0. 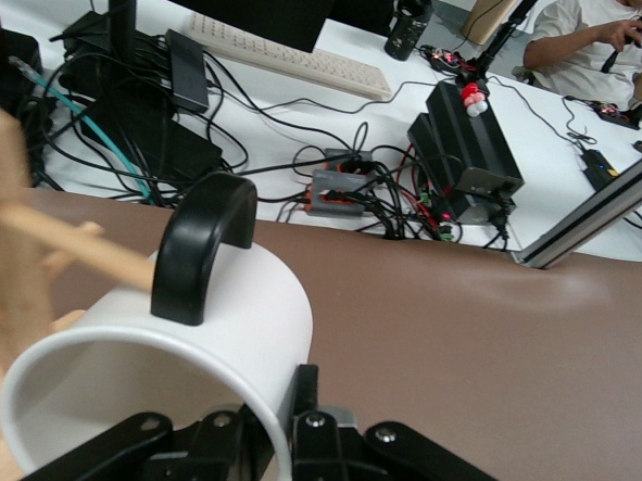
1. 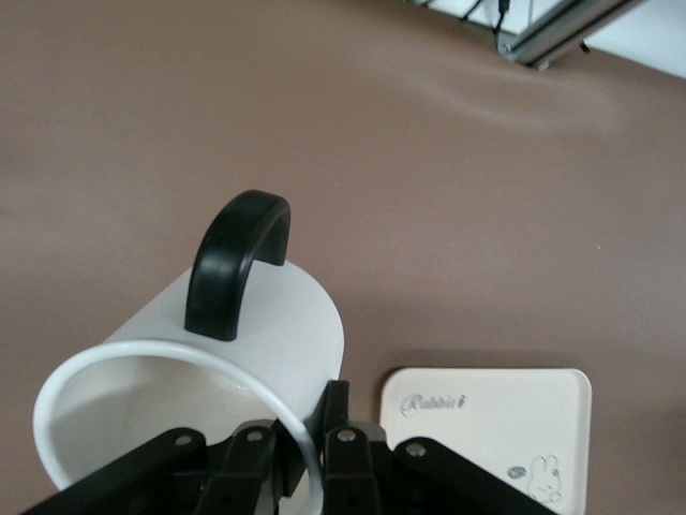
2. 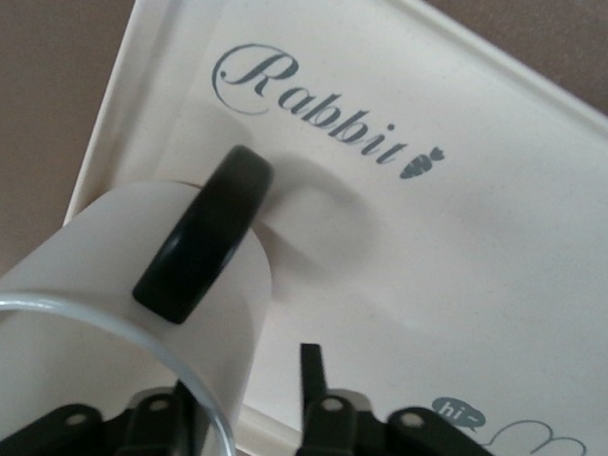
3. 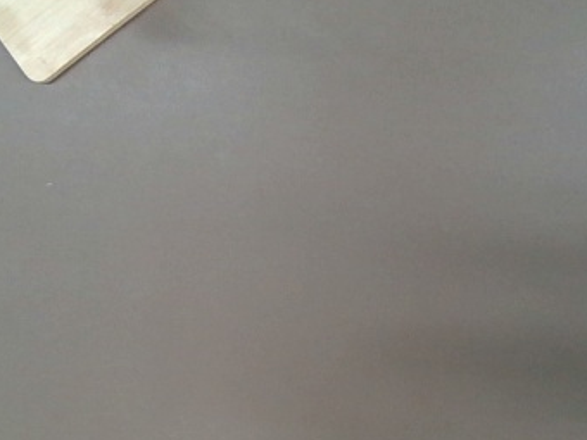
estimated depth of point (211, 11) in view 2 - 151 millimeters
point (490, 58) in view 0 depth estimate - 1201 millimeters
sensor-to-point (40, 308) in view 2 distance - 103 millimeters
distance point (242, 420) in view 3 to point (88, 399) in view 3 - 154 millimeters
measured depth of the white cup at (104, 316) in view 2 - 103 millimeters
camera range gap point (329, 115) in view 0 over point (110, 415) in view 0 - 669 millimeters
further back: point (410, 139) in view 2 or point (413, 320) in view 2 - point (413, 320) in view 2
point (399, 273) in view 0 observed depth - 645 millimeters
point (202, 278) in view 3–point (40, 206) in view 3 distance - 168 millimeters
